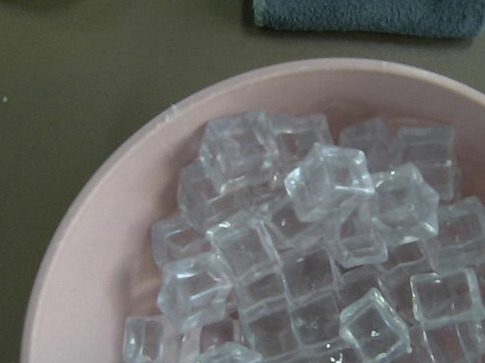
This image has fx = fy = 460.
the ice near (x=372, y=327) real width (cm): 2.9
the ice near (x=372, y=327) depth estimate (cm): 18.8
